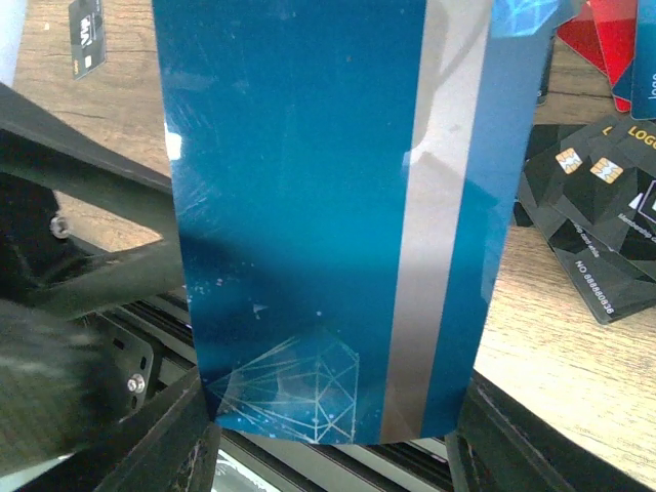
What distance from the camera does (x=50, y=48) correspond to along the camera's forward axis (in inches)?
17.00

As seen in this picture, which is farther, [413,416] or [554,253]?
[554,253]

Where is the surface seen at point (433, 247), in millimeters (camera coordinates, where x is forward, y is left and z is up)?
(65, -17, 0)

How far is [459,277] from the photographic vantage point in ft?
0.219

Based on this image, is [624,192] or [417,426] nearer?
[417,426]

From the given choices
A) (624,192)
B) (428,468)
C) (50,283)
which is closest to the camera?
(50,283)

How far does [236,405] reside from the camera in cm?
8.0

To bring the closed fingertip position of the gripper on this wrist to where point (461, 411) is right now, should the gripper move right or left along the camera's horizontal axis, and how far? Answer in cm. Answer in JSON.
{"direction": "right", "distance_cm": 2.2}

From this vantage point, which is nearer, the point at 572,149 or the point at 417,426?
the point at 417,426

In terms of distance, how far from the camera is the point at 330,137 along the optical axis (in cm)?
5.8

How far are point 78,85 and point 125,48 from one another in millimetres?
76

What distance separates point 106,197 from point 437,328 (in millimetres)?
74

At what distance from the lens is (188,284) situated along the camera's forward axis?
0.224 feet

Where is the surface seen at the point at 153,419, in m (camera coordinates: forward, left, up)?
(0.064, 0.028, -0.028)

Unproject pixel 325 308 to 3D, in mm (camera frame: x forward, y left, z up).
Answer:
(70, 0, -11)

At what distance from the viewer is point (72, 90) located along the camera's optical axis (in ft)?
1.342

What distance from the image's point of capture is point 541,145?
0.671ft

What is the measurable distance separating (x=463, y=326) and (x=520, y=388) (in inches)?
6.51

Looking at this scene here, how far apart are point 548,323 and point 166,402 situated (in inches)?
7.56

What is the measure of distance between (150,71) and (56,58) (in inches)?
6.20

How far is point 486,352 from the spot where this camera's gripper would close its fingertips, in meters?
0.147

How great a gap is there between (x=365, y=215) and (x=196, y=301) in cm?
3.3

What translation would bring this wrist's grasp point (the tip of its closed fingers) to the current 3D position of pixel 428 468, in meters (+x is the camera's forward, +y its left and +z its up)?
(0.132, -0.058, -0.094)

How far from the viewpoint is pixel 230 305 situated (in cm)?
7.0

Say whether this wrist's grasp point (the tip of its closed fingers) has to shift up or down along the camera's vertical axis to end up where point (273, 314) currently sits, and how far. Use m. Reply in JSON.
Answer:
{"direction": "up", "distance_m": 0.022}

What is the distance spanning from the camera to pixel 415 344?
0.072 meters

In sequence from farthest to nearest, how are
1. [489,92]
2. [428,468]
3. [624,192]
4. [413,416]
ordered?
[428,468] → [624,192] → [413,416] → [489,92]
